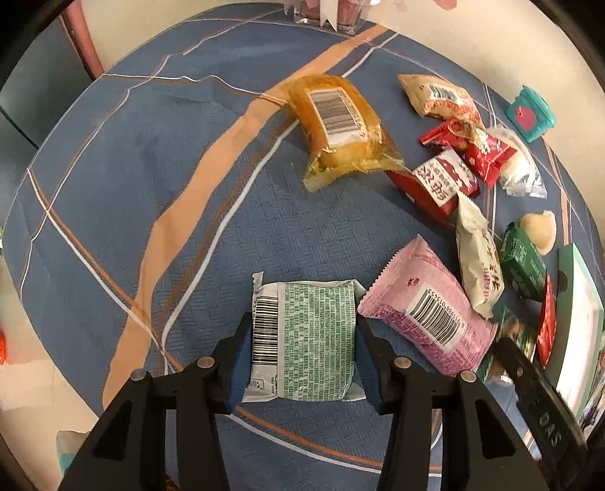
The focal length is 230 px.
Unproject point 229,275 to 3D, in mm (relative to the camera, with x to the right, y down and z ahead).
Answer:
(-40, 9, 124)

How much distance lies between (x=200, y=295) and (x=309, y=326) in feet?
0.206

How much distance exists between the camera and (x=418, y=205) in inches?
5.37

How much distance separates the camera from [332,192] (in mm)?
143

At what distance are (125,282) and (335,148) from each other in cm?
14.6

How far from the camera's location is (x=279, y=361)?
9.5cm

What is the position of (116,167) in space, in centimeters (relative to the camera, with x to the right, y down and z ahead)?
(-15.0, -7.5, 13.3)

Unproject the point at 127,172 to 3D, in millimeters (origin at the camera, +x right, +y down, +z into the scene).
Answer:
(-133, -67, 132)

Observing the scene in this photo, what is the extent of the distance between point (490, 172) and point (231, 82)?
241 mm

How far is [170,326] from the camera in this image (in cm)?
11.3

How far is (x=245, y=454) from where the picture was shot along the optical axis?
0.317 ft

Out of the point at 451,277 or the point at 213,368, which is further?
the point at 451,277

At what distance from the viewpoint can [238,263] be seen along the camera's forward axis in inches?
4.96

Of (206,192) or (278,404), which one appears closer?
(278,404)

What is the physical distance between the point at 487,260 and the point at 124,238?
0.237 meters

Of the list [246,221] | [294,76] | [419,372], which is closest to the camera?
[419,372]

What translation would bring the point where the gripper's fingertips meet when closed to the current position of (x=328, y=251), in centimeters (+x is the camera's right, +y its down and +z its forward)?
(1.6, -3.9, 0.2)

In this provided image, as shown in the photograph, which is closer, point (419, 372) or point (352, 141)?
point (419, 372)

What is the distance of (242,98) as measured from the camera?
0.159m

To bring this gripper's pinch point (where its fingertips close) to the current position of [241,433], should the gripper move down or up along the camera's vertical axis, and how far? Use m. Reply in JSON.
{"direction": "down", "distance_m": 0.063}

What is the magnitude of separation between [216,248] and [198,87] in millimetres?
169

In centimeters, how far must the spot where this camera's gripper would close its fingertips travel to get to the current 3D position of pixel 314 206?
6.8

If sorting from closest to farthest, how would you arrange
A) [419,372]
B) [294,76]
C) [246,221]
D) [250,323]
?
[419,372] → [250,323] → [246,221] → [294,76]

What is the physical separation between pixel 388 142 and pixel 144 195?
16.4 cm

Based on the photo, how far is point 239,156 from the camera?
14.3 cm

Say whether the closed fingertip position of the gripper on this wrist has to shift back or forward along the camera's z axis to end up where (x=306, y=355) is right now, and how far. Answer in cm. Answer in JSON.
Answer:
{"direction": "back", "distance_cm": 3.4}

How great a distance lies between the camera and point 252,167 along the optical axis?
14.2cm
